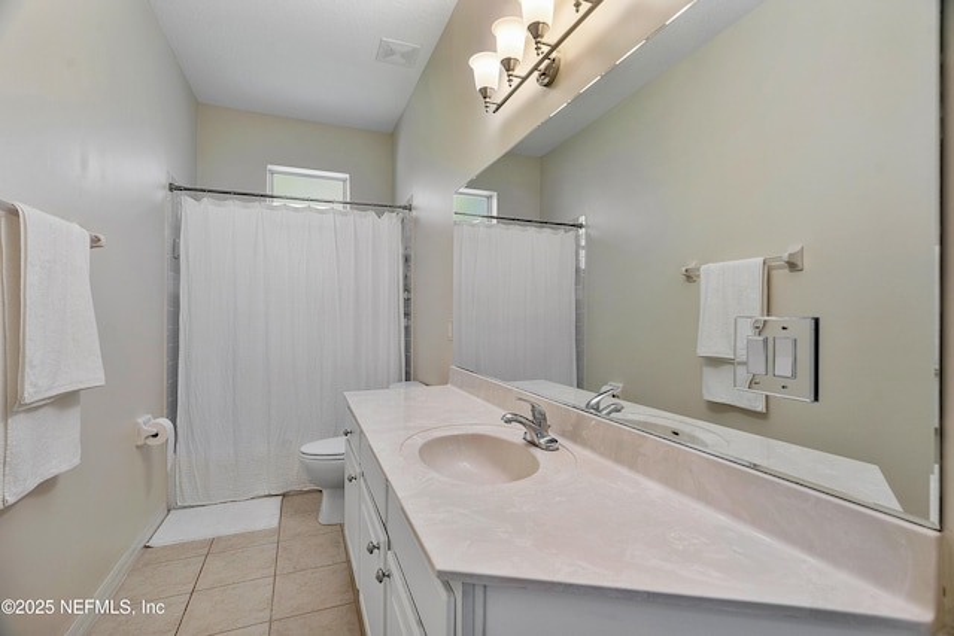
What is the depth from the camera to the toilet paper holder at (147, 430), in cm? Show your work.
Edges: (149, 414), (149, 445)
Actual size across the view ≈ 15.3 cm
Size in pixels = 445 - 414 = 31 px
Focal length ≈ 430 px
Depth = focal length * actual size / size in pixels = 430 * 15.3 / 31 = 212.2 cm
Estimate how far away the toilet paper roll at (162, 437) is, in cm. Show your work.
Edges: (168, 418), (169, 470)
Actual size across the view ≈ 25.8 cm
Size in pixels = sqrt((169 - 168)^2 + (470 - 418)^2) = 52 px
Depth = focal length * actual size / size in pixels = 430 * 25.8 / 52 = 213.3 cm
